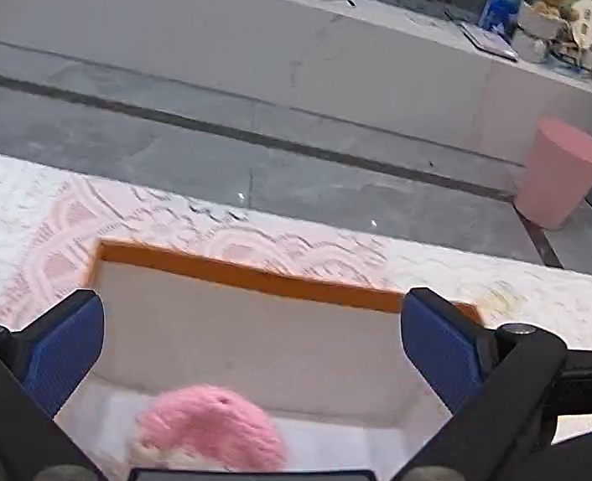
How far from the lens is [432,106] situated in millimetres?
1715

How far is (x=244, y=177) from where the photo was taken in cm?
137.2

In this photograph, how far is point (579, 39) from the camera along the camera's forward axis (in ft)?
5.73

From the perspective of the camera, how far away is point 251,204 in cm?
129.2

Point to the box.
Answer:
[250,266]

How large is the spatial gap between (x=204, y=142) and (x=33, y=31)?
0.59 m

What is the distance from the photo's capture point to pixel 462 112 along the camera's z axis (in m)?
1.73

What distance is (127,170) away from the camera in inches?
49.52

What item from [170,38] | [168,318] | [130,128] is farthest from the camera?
[170,38]

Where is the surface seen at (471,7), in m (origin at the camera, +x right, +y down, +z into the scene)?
(0.558, -0.709, 1.803)

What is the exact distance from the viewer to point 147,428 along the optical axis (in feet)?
0.92

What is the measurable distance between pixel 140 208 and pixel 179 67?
1181mm

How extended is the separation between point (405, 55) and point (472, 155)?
0.39 meters

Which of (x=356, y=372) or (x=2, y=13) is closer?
(x=356, y=372)

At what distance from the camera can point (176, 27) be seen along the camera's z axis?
1.53 meters

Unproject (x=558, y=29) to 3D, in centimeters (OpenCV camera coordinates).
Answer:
(80.8, -61.3, 171.2)

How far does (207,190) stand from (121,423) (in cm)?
98.0

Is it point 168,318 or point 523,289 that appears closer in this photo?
point 168,318
